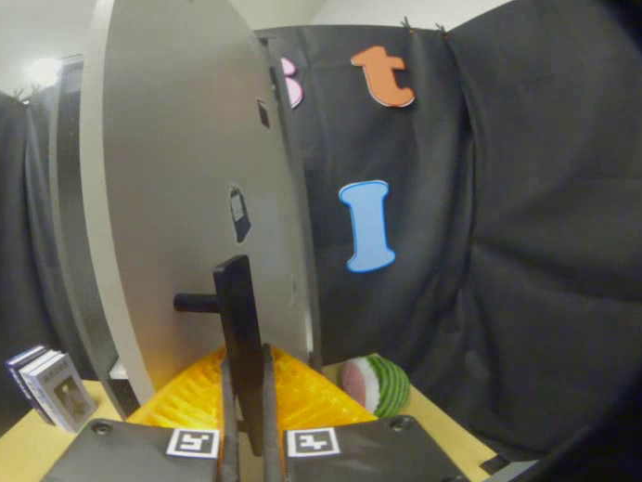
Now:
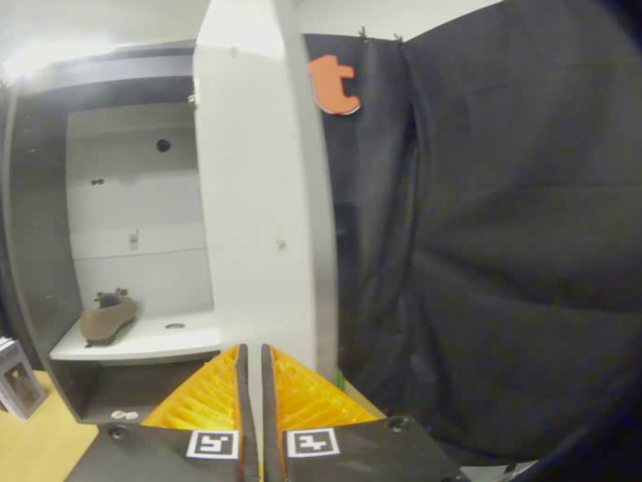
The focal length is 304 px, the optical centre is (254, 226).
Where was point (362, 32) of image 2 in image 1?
[405, 23]
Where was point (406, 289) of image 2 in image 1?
[465, 285]
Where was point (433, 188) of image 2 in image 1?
[490, 181]
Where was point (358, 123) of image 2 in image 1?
[414, 116]
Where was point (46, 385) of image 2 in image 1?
[97, 396]
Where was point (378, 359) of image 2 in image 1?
[435, 358]
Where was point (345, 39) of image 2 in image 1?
[390, 30]
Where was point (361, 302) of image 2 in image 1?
[421, 300]
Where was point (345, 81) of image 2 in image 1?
[397, 72]
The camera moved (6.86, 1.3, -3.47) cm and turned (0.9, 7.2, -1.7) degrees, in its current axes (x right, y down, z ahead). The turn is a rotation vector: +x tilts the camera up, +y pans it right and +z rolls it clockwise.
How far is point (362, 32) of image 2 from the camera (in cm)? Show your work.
Same point in image 1: (405, 23)
Lens distortion: too large to triangulate
Depth ~ 90.2 cm
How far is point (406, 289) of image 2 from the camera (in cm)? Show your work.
Same point in image 1: (465, 285)
Lens distortion: too large to triangulate
Depth ~ 98.4 cm
